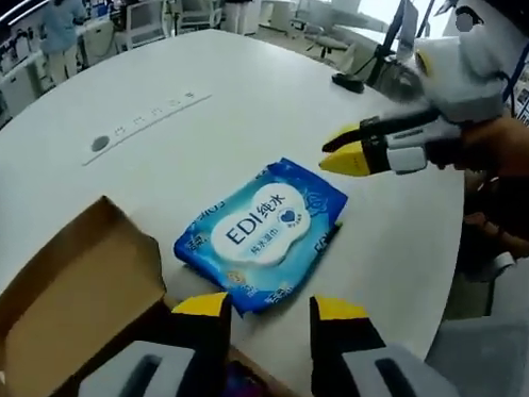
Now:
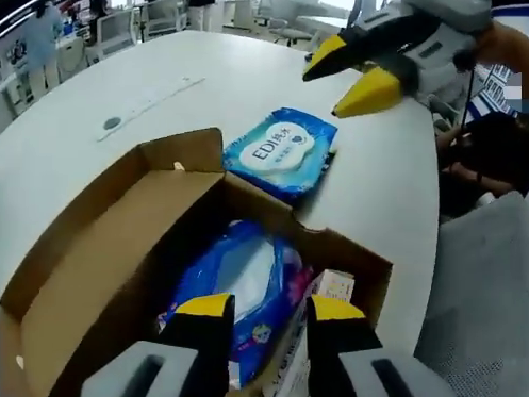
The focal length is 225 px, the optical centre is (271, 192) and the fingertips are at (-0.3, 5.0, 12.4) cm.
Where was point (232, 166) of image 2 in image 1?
[200, 246]
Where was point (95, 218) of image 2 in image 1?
[64, 267]
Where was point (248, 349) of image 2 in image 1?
out of view
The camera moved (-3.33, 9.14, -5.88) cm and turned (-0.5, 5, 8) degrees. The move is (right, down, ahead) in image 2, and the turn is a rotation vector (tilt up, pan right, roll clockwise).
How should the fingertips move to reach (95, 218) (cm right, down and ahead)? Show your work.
Match in image 1: (64, 267)
Lens distortion: too large to triangulate
Estimated depth ≈ 20.5 cm
Right of the camera ≈ -21.0 cm
Down from the camera ≈ 3.1 cm
From the fingertips = (right, down, depth) - fingertips = (-21.0, 3.1, 20.5) - (-0.3, 5.0, 12.4) = (-20.7, -1.9, 8.1) cm
Between the fingers? no
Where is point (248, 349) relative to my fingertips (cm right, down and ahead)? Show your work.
Match in image 1: out of view, so can't triangulate
Estimated depth ≈ 13.7 cm
Right of the camera ≈ -1.7 cm
Down from the camera ≈ 11.7 cm
From the fingertips = (right, down, depth) - fingertips = (-1.7, 11.7, 13.7) - (-0.3, 5.0, 12.4) = (-1.4, 6.7, 1.3) cm
Between the fingers? no
